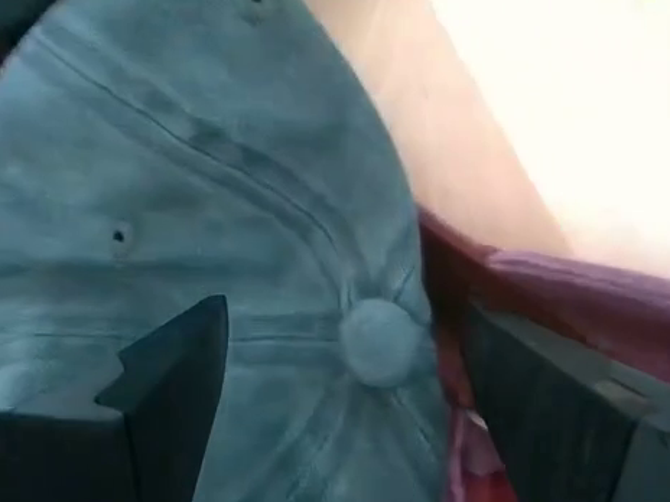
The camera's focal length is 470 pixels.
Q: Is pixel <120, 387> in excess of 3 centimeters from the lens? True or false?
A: True.
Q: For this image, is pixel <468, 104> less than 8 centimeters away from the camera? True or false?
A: False.
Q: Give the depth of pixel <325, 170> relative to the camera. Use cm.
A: About 11.8 centimeters.
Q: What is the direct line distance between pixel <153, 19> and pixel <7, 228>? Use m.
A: About 0.067 meters.
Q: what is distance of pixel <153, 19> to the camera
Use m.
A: About 0.106 meters.
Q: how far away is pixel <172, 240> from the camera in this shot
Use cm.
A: About 12.0 centimeters.
